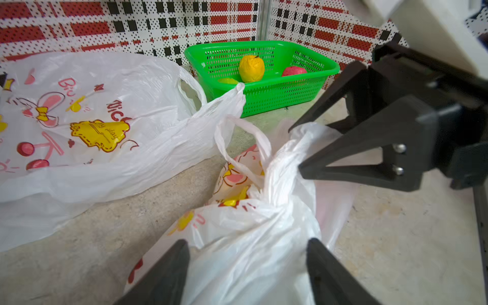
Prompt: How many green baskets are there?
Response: There is one green basket.

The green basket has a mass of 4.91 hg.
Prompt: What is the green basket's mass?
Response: 4.91 hg

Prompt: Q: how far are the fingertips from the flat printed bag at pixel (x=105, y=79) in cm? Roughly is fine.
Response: ~38 centimetres

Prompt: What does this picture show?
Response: A black robotic gripper is holding the top of a white plastic bag on a pale surface, with another printed bag and a green basket behind it.

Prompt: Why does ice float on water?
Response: Ice floats because it is less dense than liquid water.

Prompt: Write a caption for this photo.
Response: A robotic gripper grasps a white plastic bag near a green basket.

